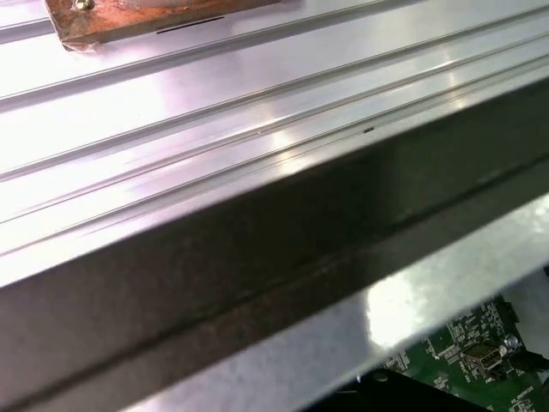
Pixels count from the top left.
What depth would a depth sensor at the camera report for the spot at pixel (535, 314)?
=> about 22.6 cm
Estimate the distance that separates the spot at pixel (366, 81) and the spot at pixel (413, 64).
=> about 4.2 cm
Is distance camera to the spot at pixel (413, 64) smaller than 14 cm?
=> no
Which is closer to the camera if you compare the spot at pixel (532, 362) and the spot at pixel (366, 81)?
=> the spot at pixel (532, 362)
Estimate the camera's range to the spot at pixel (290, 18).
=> about 22.8 cm
